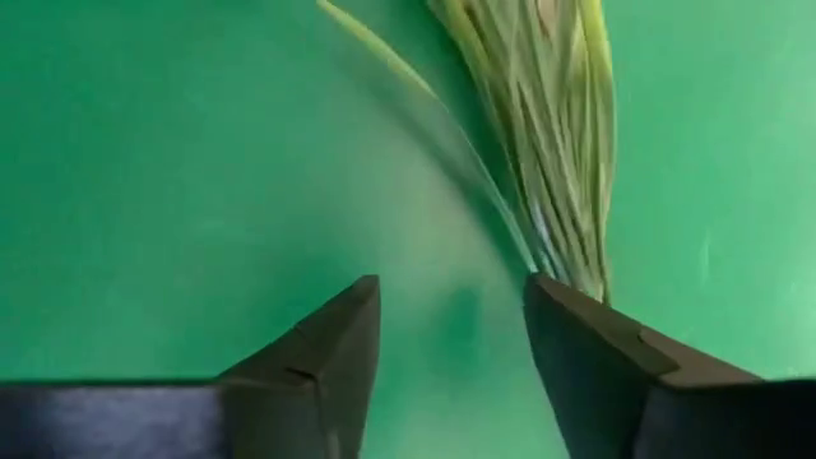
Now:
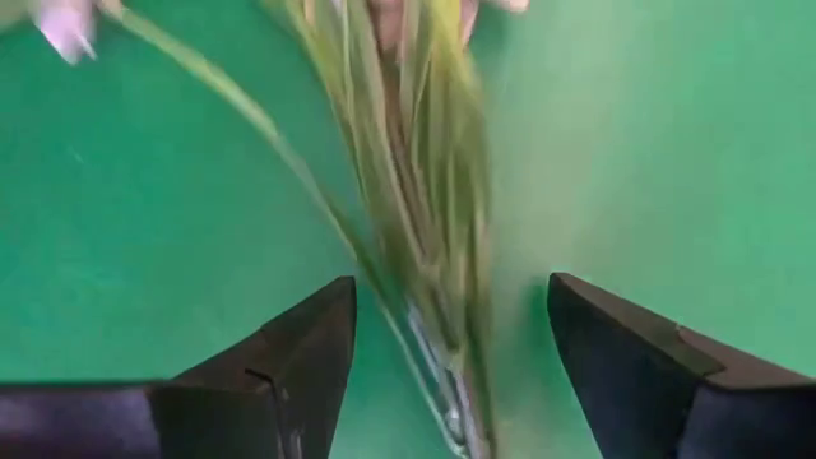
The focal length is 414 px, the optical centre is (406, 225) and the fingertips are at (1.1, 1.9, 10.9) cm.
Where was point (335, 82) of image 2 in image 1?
[479, 55]
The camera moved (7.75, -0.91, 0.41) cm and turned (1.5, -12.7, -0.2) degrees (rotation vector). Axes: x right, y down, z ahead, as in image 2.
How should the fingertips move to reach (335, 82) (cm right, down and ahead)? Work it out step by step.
In image 1: (479, 55)
Lens distortion: small
Corrected for the turn = (479, 55) rotated by (-1.5, 12.7, 0.2) degrees = (578, 57)
Shift in x = 578 - 335 = 243 px
Pixels from centre = 578 - 406 = 172 px
Depth = (focal length * move right - pixels from centre * move ahead) / shift = (414 * 7.75 - 172 * 0.41) / 243 = (3208.5 - 70.52) / 243 = 3137.98 / 243 = 12.9 cm
Right of the camera = (x - centre x) * depth / focal length = (335 - 406) * 12.9 / 414 = -2.2 cm
Down from the camera = (y - centre y) * depth / focal length = (82 - 225) * 12.9 / 414 = -4.5 cm
Offset = (right, down, depth) - fingertips = (-2.2, -4.5, 12.9) - (1.1, 1.9, 10.9) = (-3.3, -6.4, 2.0) cm
Between the fingers? no
